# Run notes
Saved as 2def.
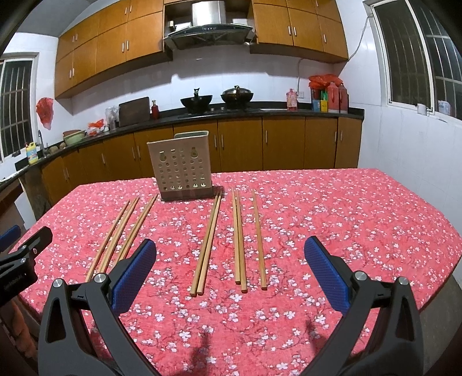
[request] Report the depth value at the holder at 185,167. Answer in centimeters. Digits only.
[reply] 37.9
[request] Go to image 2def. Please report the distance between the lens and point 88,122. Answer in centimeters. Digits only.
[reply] 173.7
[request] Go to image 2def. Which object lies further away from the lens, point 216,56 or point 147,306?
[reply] point 216,56
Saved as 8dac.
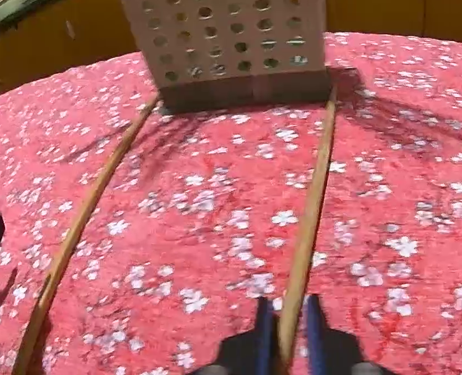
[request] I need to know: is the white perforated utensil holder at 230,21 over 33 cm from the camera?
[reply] no
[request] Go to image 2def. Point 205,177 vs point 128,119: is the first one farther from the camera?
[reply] no
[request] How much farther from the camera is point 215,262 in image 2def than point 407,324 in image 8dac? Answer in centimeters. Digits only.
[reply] 12.9
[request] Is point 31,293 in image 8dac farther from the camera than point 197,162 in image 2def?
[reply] no
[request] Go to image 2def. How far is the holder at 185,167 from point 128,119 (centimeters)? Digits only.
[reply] 192.8
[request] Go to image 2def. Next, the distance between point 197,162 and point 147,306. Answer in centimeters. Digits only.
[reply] 29.1
